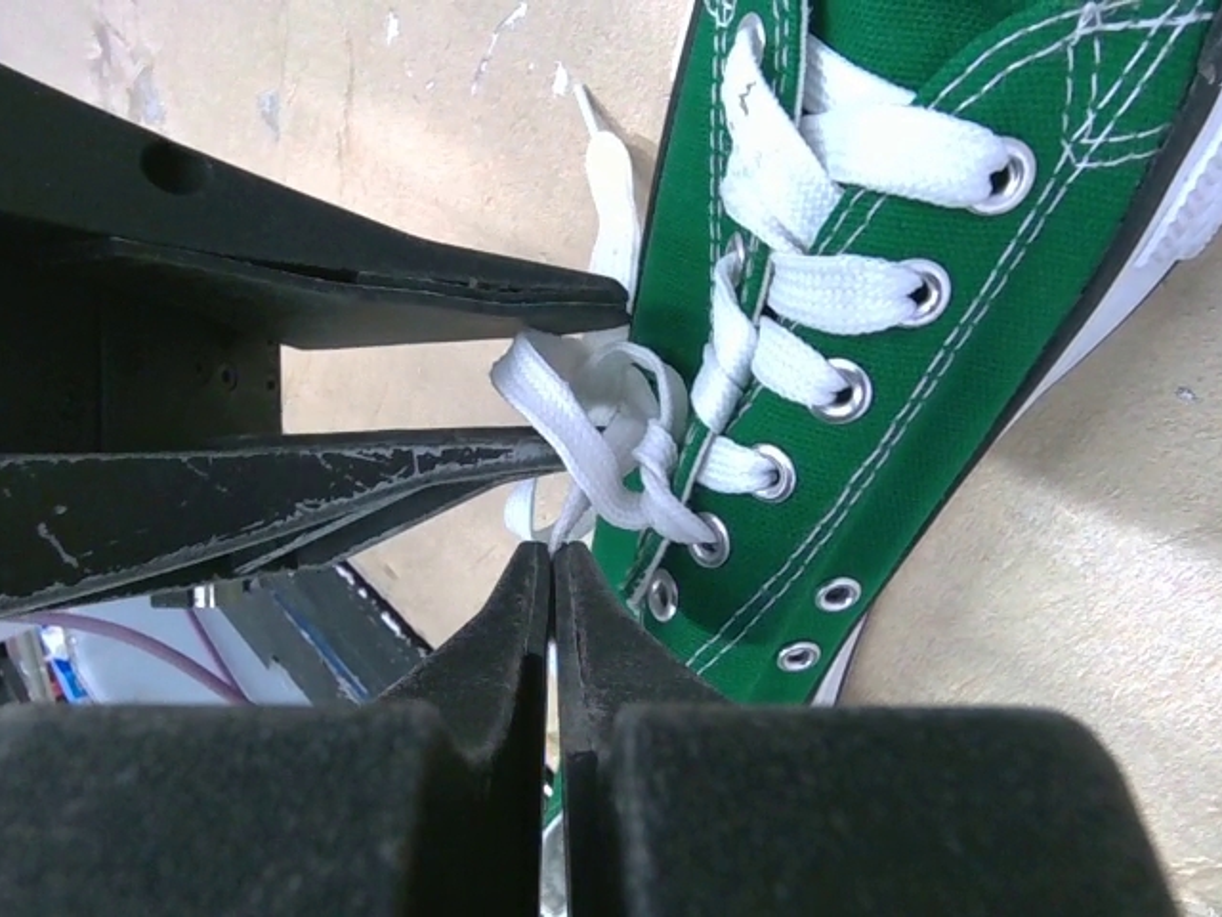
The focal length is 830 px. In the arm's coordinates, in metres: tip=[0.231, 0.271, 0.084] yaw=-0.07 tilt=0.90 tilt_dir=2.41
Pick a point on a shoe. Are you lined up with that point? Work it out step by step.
Shoe: pixel (953, 167)
Going straight down, the gripper lands at: (770, 452)
Offset right in the image: about 0.051 m
Offset up in the image: about 0.068 m
Image right, in the arm's axes = (cos(yaw), sin(yaw)) = (cos(-0.07), sin(-0.07)) = (0.998, -0.070)
Image up, in the arm's axes = (-sin(yaw), cos(yaw)) = (0.070, 0.998)
Move = offset right * image right + offset up * image up = 0.051 * (0.998, -0.070) + 0.068 * (0.070, 0.998) = (0.056, 0.064) m
New position = tip + move = (0.231, 0.271) + (0.056, 0.064) = (0.287, 0.335) m
Length of the move = sqrt(0.056^2 + 0.064^2) = 0.085 m
Lined up (within 0.02 m)? 0.085 >= 0.02, so no
